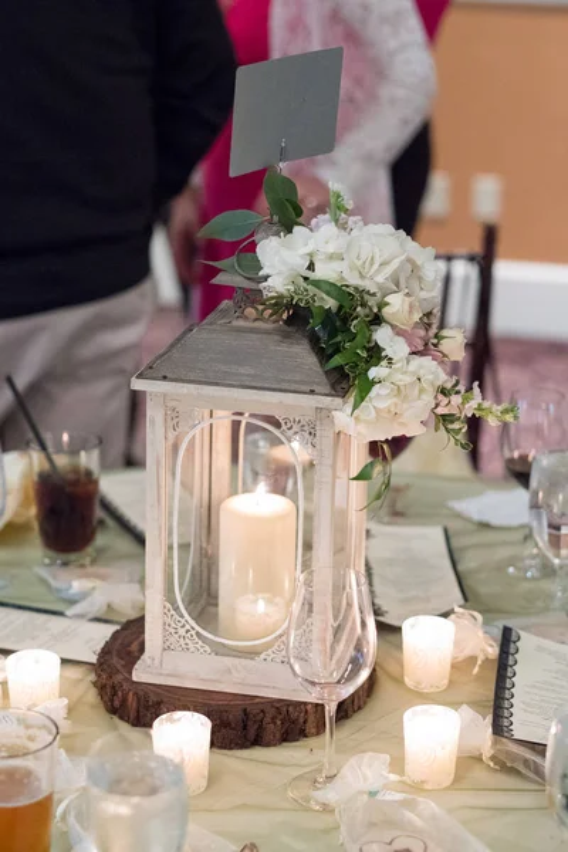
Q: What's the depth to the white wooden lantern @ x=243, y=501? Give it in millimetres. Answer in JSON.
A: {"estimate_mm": 1851}
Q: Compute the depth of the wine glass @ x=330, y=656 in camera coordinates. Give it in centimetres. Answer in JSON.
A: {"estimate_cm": 164.4}
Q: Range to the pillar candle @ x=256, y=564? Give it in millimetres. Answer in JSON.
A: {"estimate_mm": 1829}
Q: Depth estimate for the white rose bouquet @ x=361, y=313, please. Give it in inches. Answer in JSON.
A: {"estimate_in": 66.0}
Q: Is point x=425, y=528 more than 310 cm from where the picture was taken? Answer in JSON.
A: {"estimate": false}
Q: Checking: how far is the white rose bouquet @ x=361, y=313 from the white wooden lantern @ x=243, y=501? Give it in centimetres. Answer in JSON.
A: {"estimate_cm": 26.8}
